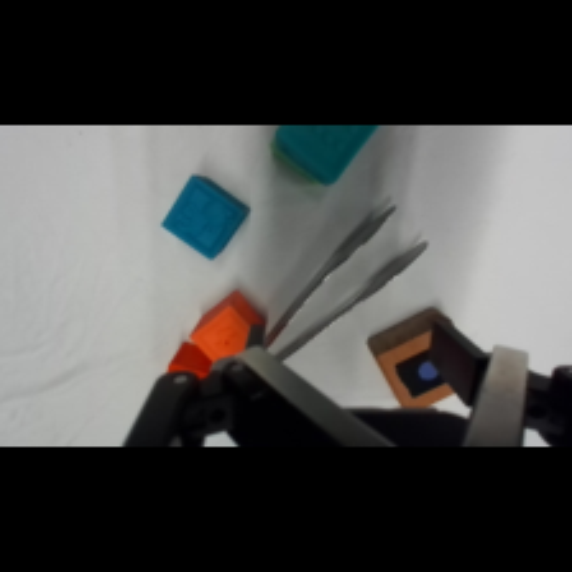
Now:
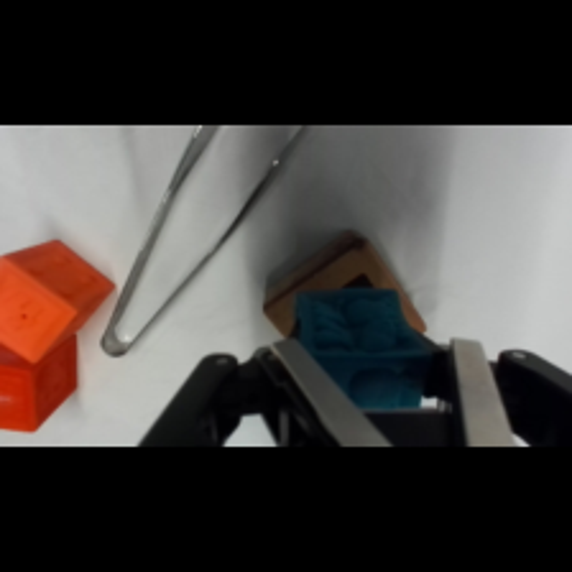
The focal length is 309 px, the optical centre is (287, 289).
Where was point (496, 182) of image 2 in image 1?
[530, 289]
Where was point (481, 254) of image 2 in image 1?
[515, 333]
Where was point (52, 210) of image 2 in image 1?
[240, 271]
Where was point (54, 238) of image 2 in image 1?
[236, 289]
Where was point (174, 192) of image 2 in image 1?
[326, 273]
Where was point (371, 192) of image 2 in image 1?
[450, 286]
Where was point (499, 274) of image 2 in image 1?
[525, 347]
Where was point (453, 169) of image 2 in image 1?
[504, 278]
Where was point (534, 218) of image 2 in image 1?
[552, 314]
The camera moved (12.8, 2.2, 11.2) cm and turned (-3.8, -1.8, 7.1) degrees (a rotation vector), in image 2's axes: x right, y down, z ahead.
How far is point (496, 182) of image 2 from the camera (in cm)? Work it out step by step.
Same point in image 1: (530, 289)
Lens distortion: small
With the camera's turn undone = (530, 289) rotated by (3.8, 1.8, -7.1) degrees = (544, 237)
Shift in y = 237 - 182 = 55 px
Pixels from centre = 237 - 289 = -52 px
Depth = (focal length * move down - pixels from centre * move ahead) / shift = (309 * 2.2 - (-52) * 11.2) / 55 = (679.8 - (-582.4)) / 55 = 1262.2 / 55 = 22.9 cm
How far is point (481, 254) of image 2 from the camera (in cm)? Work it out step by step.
Same point in image 1: (515, 333)
Lens distortion: small
With the camera's turn undone = (515, 333) rotated by (3.8, 1.8, -7.1) degrees = (532, 284)
Shift in x = 532 - 481 = 51 px
Pixels from centre = 532 - 287 = 245 px
Depth = (focal length * move right - pixels from centre * move ahead) / shift = (309 * 12.8 - 245 * 11.2) / 51 = (3955.2 - 2744) / 51 = 1211.2 / 51 = 23.7 cm
